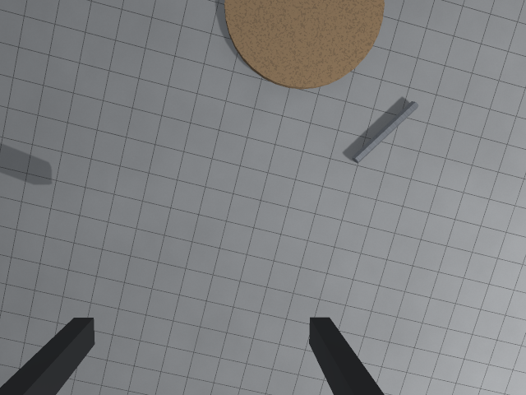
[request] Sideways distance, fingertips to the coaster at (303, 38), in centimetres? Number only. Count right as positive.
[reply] +6.0
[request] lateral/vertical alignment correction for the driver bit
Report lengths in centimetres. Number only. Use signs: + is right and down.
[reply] +11.5, -9.1
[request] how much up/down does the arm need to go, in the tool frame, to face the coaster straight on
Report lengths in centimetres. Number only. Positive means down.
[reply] -15.1
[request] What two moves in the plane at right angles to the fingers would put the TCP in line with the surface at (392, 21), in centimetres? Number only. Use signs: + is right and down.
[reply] +11.9, -16.3
